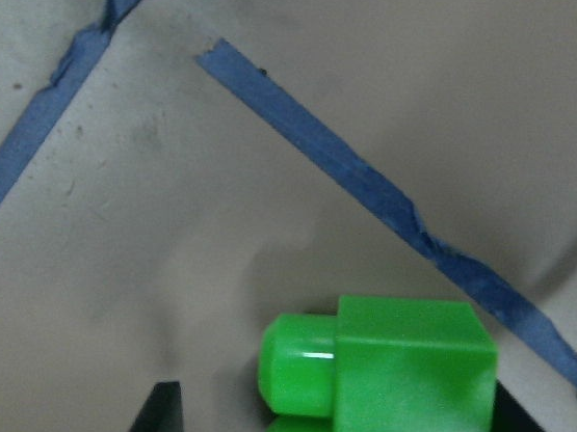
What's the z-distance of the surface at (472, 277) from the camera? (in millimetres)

141 mm

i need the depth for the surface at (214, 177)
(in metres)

0.144 m

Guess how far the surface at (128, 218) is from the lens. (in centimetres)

15.0 cm

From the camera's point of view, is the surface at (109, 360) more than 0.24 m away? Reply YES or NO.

NO

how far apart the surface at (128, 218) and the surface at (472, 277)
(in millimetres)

105 mm

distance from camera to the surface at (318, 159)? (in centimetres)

14.0 cm

